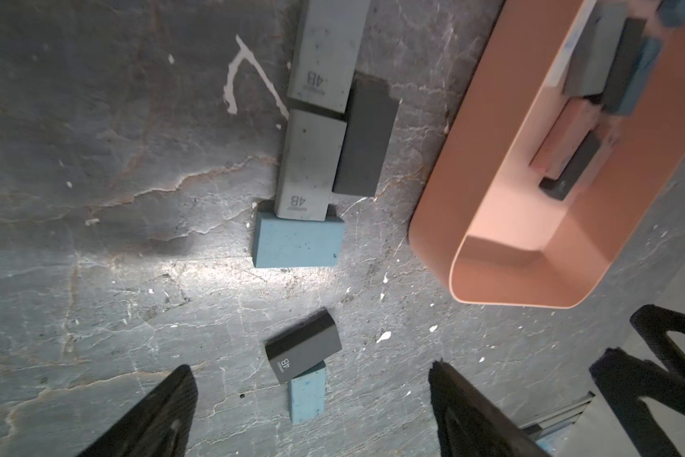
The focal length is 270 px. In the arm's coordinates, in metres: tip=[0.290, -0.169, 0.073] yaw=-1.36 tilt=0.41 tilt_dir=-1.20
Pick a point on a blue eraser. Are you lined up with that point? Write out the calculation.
Blue eraser: at (298, 241)
Spot straight below the gripper: (269, 287)
Error right in the picture ~ 0.013 m
Error up in the picture ~ 0.029 m
Picture right, in the arm's axes = (cos(yaw), sin(yaw)) = (cos(-1.36), sin(-1.36)) = (0.209, -0.978)
Picture up, in the arm's axes = (-sin(yaw), cos(yaw)) = (0.978, 0.209)
Move = error right * picture right + error up * picture up = 0.013 * (0.209, -0.978) + 0.029 * (0.978, 0.209) = (0.031, -0.007) m
Target = tip + move = (0.290, -0.169) + (0.031, -0.007) = (0.321, -0.176) m
Distance to move = sqrt(0.031**2 + (-0.007)**2) = 0.032 m
Lined up (within 0.02 m)? 0.032 >= 0.02, so no
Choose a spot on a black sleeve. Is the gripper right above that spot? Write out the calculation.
Black sleeve: at (303, 353)
Spot straight below the gripper: (269, 287)
Error right in the picture ~ 0.016 m
Error up in the picture ~ -0.043 m
Picture right, in the arm's axes = (cos(yaw), sin(yaw)) = (cos(-1.36), sin(-1.36)) = (0.209, -0.978)
Picture up, in the arm's axes = (-sin(yaw), cos(yaw)) = (0.978, 0.209)
Move = error right * picture right + error up * picture up = 0.016 * (0.209, -0.978) + (-0.043) * (0.978, 0.209) = (-0.039, -0.025) m
Target = tip + move = (0.290, -0.169) + (-0.039, -0.025) = (0.251, -0.194) m
Distance to move = sqrt((-0.039)**2 + (-0.025)**2) = 0.046 m
Lined up (within 0.02 m)? 0.046 >= 0.02, so no
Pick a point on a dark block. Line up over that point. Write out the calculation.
Dark block: at (367, 137)
Spot straight below the gripper: (269, 287)
Error right in the picture ~ 0.048 m
Error up in the picture ~ 0.073 m
Picture right, in the arm's axes = (cos(yaw), sin(yaw)) = (cos(-1.36), sin(-1.36)) = (0.209, -0.978)
Picture up, in the arm's axes = (-sin(yaw), cos(yaw)) = (0.978, 0.209)
Move = error right * picture right + error up * picture up = 0.048 * (0.209, -0.978) + 0.073 * (0.978, 0.209) = (0.081, -0.032) m
Target = tip + move = (0.290, -0.169) + (0.081, -0.032) = (0.371, -0.201) m
Distance to move = sqrt(0.081**2 + (-0.032)**2) = 0.087 m
Lined up before the move (within 0.02 m)? 0.087 >= 0.02, so no
